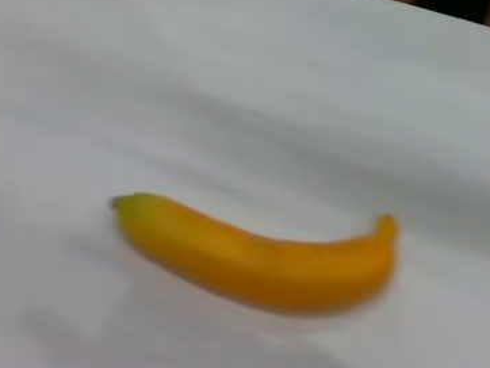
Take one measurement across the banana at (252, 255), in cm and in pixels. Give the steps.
Real size ~ 16.3 cm
Endpoints: (132, 244), (393, 268)
Apparent size = sqrt((393 - 132)**2 + (268 - 244)**2) = 262 px
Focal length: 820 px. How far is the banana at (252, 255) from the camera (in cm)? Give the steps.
Depth = focal length * real size / apparent size = 820 * 16.3 / 262 = 51.0 cm
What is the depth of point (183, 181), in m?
0.588
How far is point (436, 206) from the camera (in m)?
0.573
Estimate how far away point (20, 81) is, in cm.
66.6
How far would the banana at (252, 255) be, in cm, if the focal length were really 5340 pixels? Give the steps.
Depth = focal length * real size / apparent size = 5340 * 16.3 / 262 = 332.2 cm
